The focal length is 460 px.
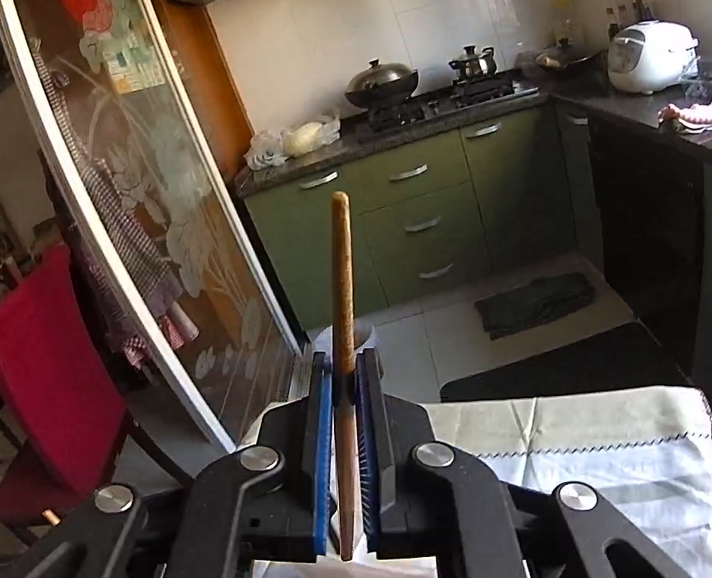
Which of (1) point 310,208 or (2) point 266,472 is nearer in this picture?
(2) point 266,472

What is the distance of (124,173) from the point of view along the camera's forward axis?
1.026 m

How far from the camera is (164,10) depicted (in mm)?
1420

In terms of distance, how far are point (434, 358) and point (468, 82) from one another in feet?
3.763

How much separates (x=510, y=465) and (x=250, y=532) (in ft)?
1.511

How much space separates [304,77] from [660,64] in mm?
1543

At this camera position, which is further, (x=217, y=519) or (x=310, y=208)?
(x=310, y=208)

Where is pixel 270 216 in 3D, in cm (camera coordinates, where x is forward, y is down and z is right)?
(177.6, -28.3, -33.4)

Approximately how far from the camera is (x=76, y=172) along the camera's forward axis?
0.803m

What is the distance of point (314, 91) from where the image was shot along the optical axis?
2033 millimetres

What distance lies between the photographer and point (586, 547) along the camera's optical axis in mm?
55

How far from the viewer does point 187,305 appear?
1.188m

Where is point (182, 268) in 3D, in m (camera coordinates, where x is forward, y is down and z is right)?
(1.223, -0.054, -0.480)

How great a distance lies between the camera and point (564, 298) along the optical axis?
171.6 cm

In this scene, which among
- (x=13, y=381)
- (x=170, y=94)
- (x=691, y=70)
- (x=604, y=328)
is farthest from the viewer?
(x=604, y=328)

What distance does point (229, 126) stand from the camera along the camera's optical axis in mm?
1878

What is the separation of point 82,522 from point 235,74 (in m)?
2.270

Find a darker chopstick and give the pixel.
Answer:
(342, 280)
